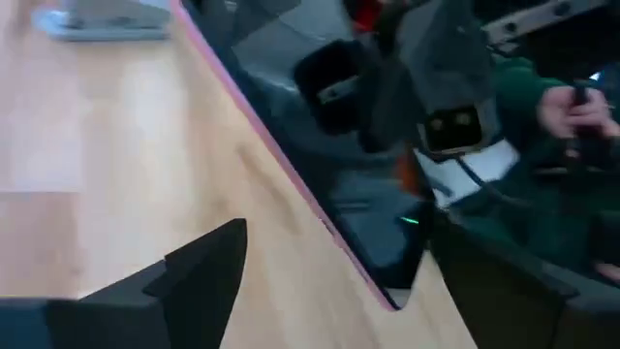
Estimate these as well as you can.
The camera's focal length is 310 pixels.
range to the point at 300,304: 0.28 metres
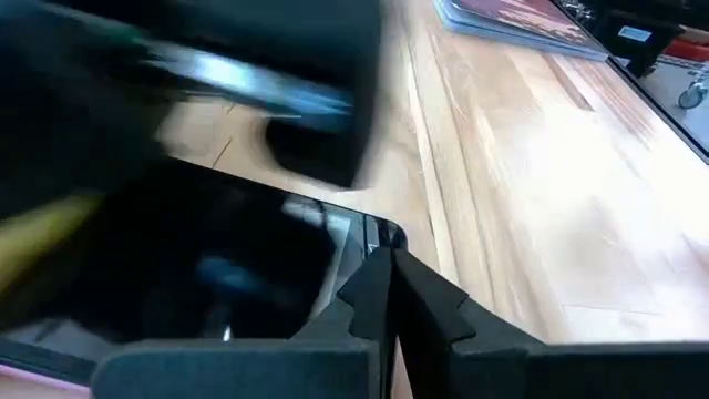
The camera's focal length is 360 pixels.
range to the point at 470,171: 0.18 metres
